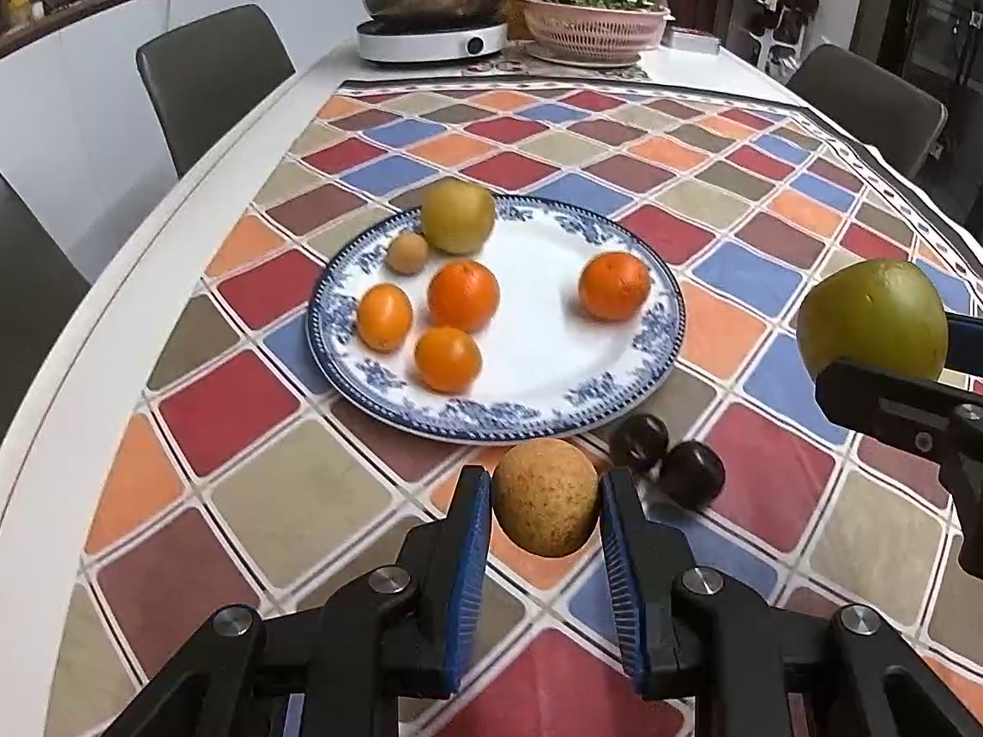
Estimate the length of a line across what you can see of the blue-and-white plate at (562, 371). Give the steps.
Physical size ≈ 21.5 cm
Edges: (310, 345), (680, 295)
Size in the image = √((680 - 310)² + (345 - 295)²) = 373 px
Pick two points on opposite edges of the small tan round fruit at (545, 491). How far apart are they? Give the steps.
Physical size ≈ 2.7 cm
Edges: (545, 438), (545, 556)
Size in the image = 556 - 438 = 118 px
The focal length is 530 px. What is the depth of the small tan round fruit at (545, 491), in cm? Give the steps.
Distance = focal length · physical size / size in the image = 530 · 2.7 / 118 = 12.1 cm
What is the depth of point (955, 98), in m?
1.223
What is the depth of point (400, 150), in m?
0.480
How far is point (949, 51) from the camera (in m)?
1.185
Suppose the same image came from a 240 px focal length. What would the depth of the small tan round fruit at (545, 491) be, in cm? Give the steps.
Distance = focal length · physical size / size in the image = 240 · 2.7 / 118 = 5.5 cm
